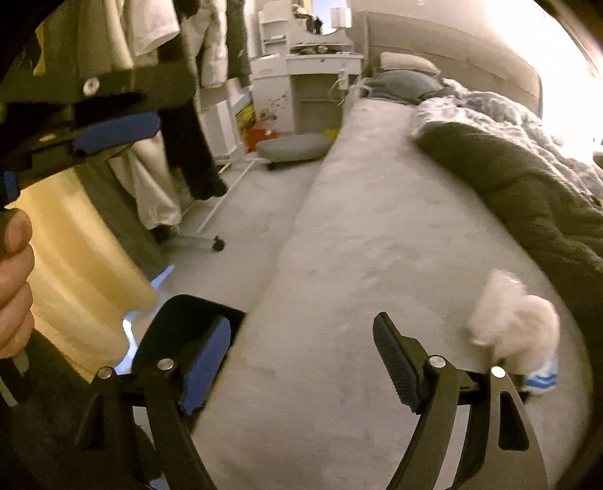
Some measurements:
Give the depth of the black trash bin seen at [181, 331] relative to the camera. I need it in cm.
35.5
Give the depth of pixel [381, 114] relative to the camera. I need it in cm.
62.6
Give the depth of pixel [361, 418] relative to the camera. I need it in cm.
12.9
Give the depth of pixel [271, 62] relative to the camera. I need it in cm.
112.5
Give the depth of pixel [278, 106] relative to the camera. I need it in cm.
138.2
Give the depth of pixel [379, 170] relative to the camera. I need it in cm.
36.2
